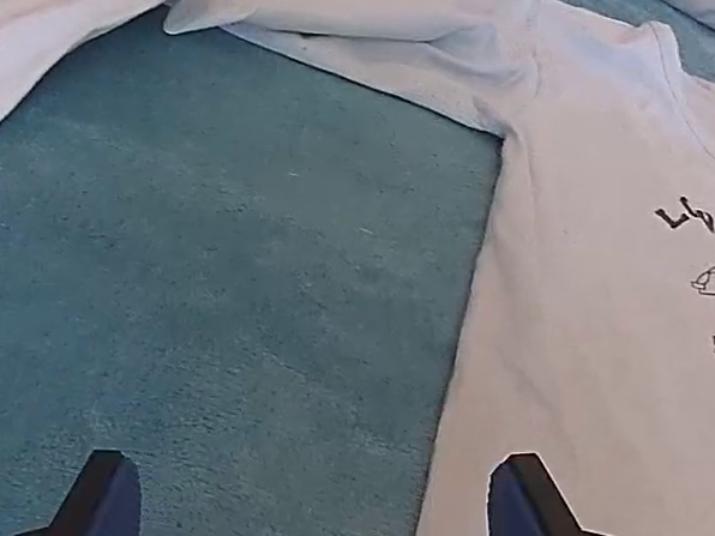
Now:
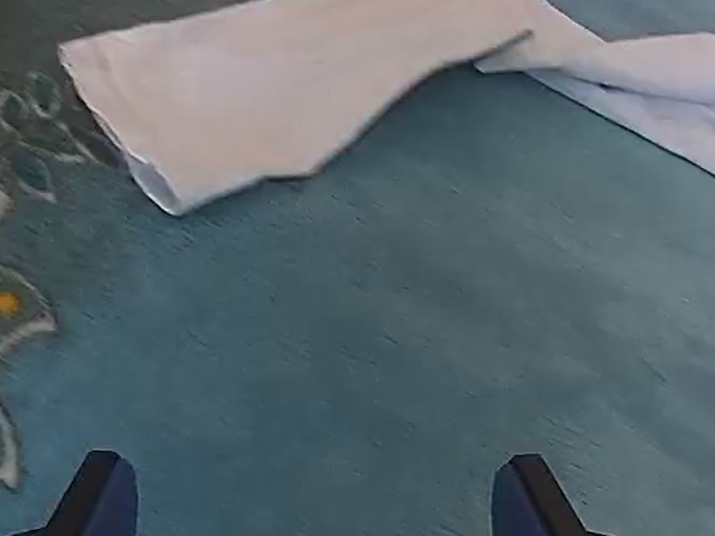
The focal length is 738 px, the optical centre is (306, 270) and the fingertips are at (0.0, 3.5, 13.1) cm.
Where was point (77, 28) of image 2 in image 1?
out of view
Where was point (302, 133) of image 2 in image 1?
out of view
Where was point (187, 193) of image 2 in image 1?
out of view
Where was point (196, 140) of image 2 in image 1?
out of view
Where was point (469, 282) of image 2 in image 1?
[114, 229]
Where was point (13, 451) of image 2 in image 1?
out of view
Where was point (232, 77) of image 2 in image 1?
out of view
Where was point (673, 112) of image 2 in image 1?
[385, 52]
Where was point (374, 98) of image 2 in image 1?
[36, 70]
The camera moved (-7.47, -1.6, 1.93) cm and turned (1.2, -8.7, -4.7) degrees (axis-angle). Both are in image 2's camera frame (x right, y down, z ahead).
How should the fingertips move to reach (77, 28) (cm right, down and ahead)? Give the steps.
In image 1: out of view, so can't triangulate
Depth by eye: about 25.5 cm
Right of the camera: about -8.5 cm
Down from the camera: about -9.0 cm
From the fingertips = (right, down, depth) - fingertips = (-8.5, -9.0, 25.5) - (0.0, 3.5, 13.1) = (-8.5, -12.5, 12.4) cm
Is that point where the fingertips would close? no
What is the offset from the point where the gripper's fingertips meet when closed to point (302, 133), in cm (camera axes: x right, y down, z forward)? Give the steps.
In image 1: out of view, so can't triangulate
Depth by eye: about 23.2 cm
Right of the camera = (x - centre x) * depth / focal length = (302 - 306) * 23.2 / 738 = -0.1 cm
Down from the camera = (y - centre y) * depth / focal length = (133 - 270) * 23.2 / 738 = -4.3 cm
From the fingertips = (right, down, depth) - fingertips = (-0.1, -4.3, 23.2) - (0.0, 3.5, 13.1) = (-0.1, -7.8, 10.1) cm
Is that point where the fingertips would close? no
